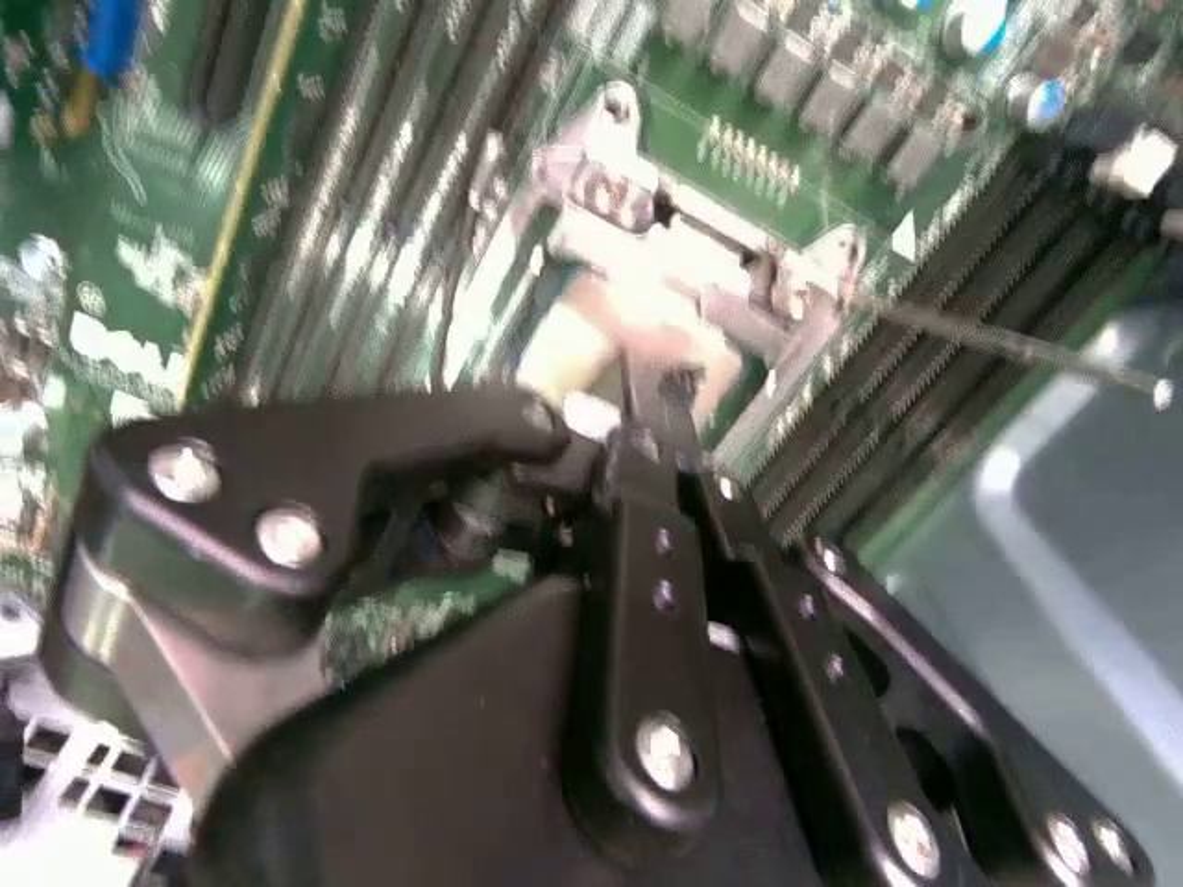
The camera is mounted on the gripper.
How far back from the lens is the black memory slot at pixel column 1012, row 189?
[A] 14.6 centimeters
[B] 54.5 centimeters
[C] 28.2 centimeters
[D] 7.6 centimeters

A

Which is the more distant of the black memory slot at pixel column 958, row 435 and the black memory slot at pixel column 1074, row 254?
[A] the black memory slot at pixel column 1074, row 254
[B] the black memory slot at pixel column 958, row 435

B

